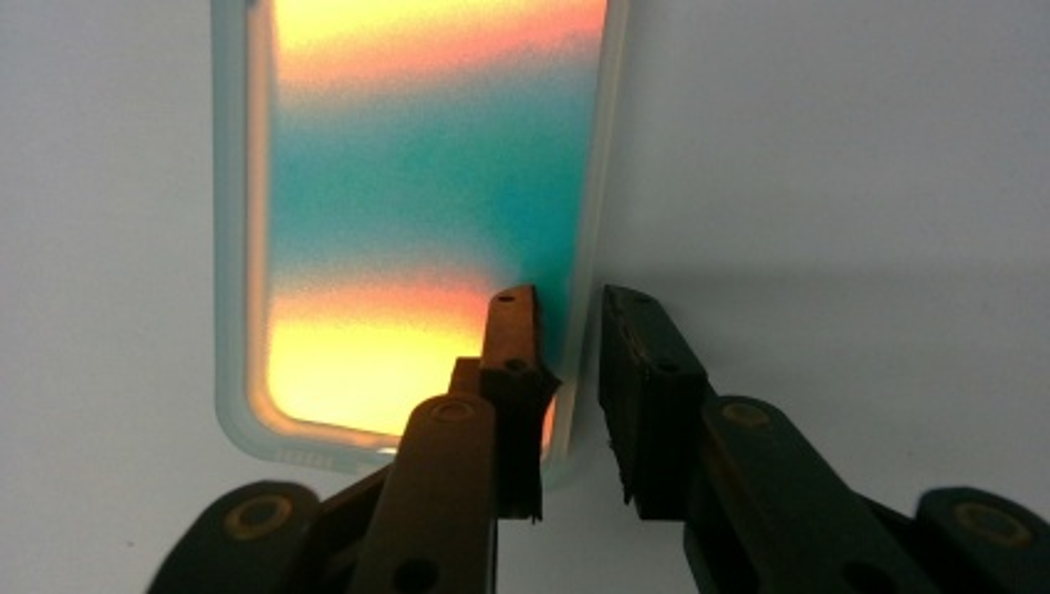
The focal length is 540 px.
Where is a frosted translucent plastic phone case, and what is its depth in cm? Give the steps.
Location: (414, 112)
Opposite edges: (216, 236), (593, 236)
Apparent size = 593 − 216 = 377 px
Real size ≈ 7.9 cm
Depth = focal length × real size ÷ apparent size = 540 × 7.9 ÷ 377 = 11.3 cm
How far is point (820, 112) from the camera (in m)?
0.095
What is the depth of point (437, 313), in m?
0.112
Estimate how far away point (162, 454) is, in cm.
12.8
